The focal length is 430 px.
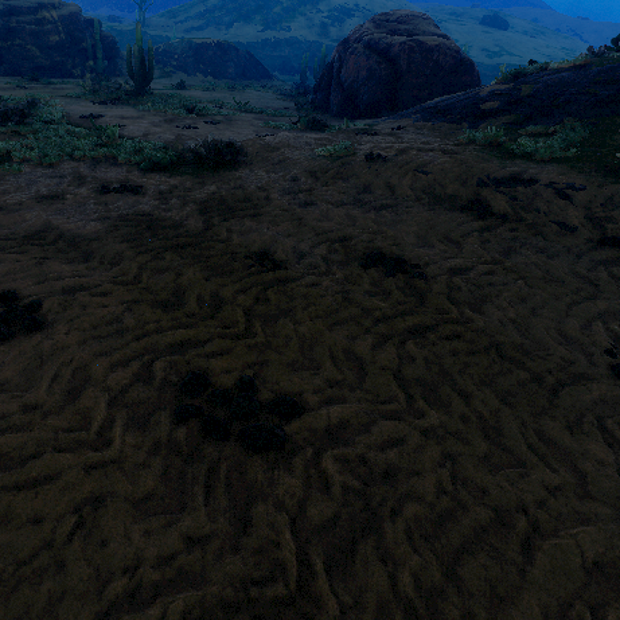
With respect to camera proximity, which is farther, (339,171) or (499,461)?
(339,171)

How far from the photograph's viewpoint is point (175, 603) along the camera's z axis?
1.80 meters

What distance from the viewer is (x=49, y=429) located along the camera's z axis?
2.48 meters

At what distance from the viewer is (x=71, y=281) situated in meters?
3.91

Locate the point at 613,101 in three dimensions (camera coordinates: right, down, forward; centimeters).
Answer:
(631, -438, 922)

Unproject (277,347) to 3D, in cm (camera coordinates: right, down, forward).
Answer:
(-26, 29, 341)

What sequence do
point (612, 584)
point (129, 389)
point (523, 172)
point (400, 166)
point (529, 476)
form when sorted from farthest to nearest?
point (400, 166) > point (523, 172) > point (129, 389) > point (529, 476) > point (612, 584)

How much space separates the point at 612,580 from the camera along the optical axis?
7.24 feet

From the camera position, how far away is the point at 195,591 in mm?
1873

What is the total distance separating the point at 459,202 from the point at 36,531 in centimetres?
625

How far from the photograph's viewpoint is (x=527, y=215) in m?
6.03

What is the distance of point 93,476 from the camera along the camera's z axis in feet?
7.43

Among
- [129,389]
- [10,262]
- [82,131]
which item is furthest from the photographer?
[82,131]

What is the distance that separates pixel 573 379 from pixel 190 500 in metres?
2.94

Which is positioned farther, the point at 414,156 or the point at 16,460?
the point at 414,156

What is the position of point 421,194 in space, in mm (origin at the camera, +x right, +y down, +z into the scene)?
(1705, -1803, 6690)

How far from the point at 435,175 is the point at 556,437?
16.6ft

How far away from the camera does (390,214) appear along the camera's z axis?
613 cm

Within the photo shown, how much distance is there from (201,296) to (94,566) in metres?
2.41

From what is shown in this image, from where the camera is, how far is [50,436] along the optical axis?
2431mm

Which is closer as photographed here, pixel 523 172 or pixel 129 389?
pixel 129 389

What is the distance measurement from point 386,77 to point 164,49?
98.8 ft

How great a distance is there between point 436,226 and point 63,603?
5.44 m
